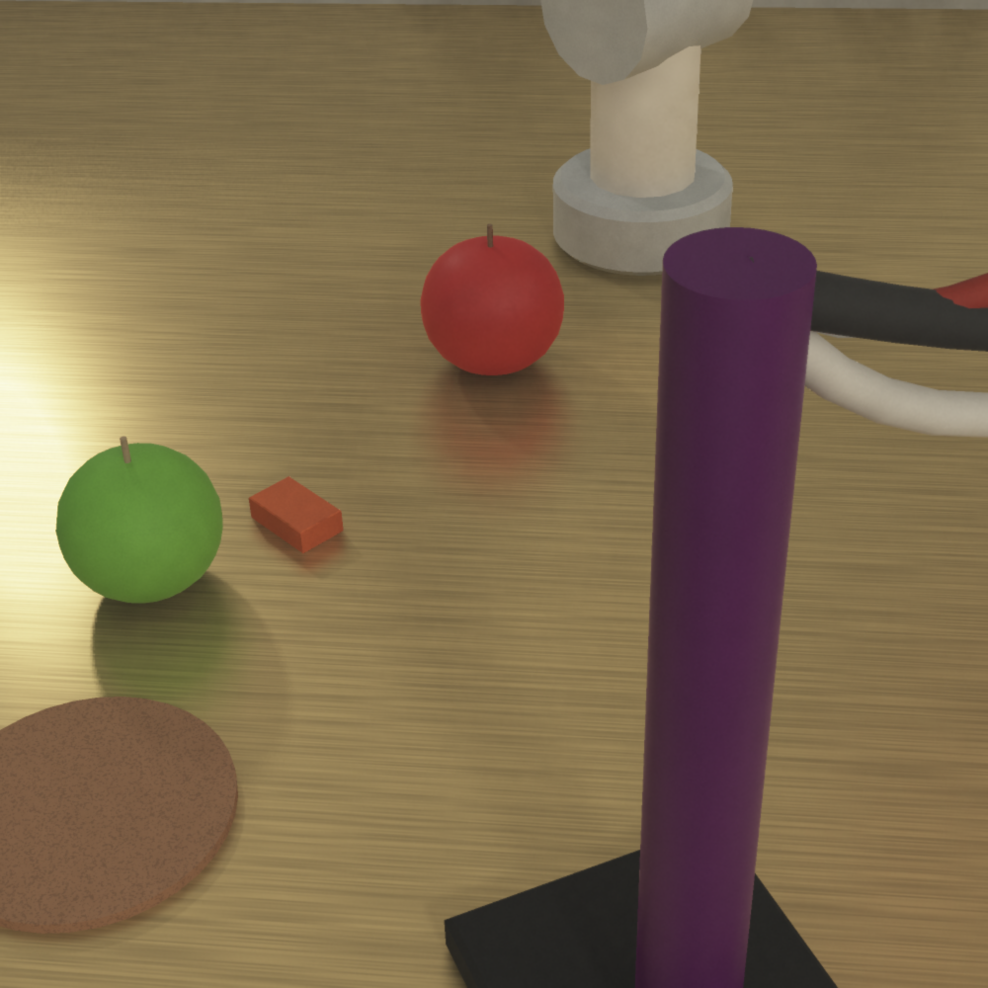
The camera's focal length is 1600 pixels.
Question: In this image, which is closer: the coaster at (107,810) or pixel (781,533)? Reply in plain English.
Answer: Pixel (781,533) is closer to the camera.

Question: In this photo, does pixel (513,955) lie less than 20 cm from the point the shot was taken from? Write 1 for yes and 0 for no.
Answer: 0

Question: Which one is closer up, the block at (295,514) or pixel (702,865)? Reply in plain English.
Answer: Pixel (702,865) is closer.

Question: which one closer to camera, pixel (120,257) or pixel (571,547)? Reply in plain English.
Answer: The nearer one is pixel (571,547).

